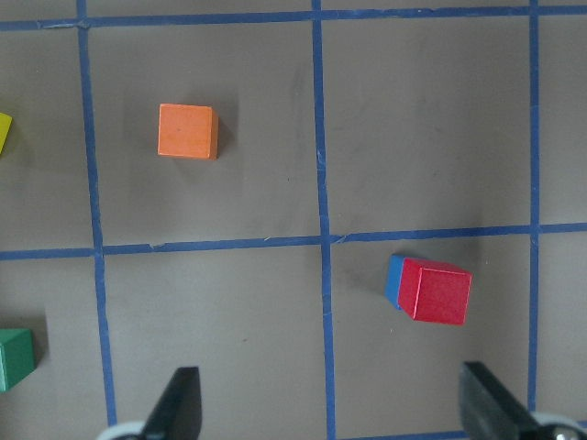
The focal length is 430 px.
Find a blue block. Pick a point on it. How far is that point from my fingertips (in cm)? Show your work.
Where the fingertips would meet: at (326, 373), depth ≈ 16.0 cm
Blue block: at (396, 261), depth ≈ 45.1 cm
Forward = object depth − fingertip depth = 45.1 − 16.0 = 29.1 cm
Right of the fingertips ≈ 9.5 cm
Down from the fingertips ≈ -1.4 cm
Distance = √(forward² + right² + down²) = √(29.1² + 9.5² + (-1.4)²) = 30.6 cm
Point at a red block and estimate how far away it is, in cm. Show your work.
Pixel: (435, 288)
Opposite edges: (400, 286), (468, 297)
Apparent size = √((468 − 400)² + (297 − 286)²) = 69 px
Actual size ≈ 6.3 cm
Distance = focal length × actual size / apparent size = 430 × 6.3 / 69 = 39.3 cm
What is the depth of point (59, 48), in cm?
43.6
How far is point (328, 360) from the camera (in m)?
0.480
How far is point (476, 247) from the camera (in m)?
0.476
